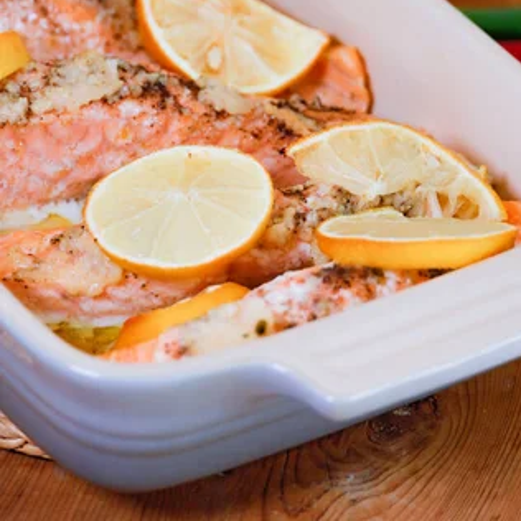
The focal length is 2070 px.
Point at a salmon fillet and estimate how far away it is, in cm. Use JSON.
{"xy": [276, 310], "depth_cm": 49.0}
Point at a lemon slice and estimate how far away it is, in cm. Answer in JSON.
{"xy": [398, 170], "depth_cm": 55.1}
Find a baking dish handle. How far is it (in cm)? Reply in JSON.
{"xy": [427, 340], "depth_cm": 46.9}
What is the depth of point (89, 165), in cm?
56.2
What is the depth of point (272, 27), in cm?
62.8
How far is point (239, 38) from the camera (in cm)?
62.3
